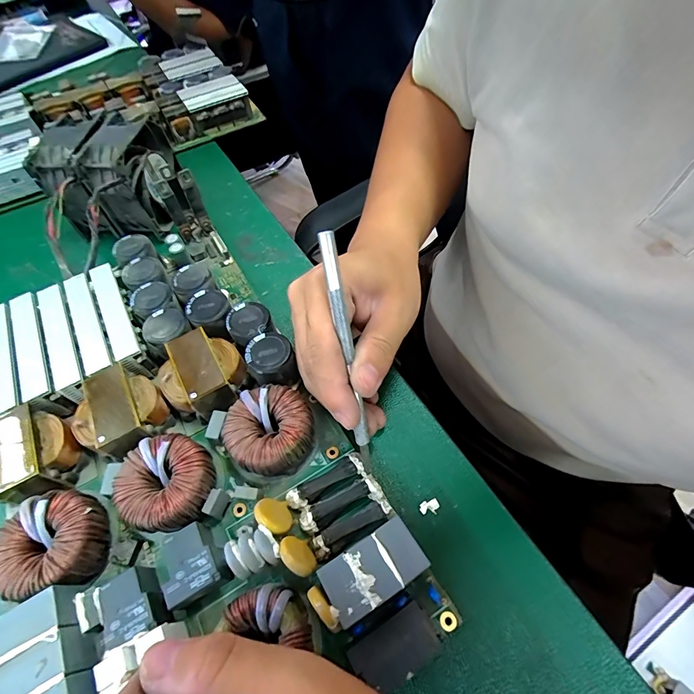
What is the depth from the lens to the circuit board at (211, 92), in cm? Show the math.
Edges: (154, 106), (243, 76)
Real size across the view ≈ 11.7 cm
Apparent size = √((243 - 154)² + (106 - 76)²) = 94 px
Focal length ≈ 380 px
Distance = focal length × real size / apparent size = 380 × 11.7 / 94 = 47.3 cm
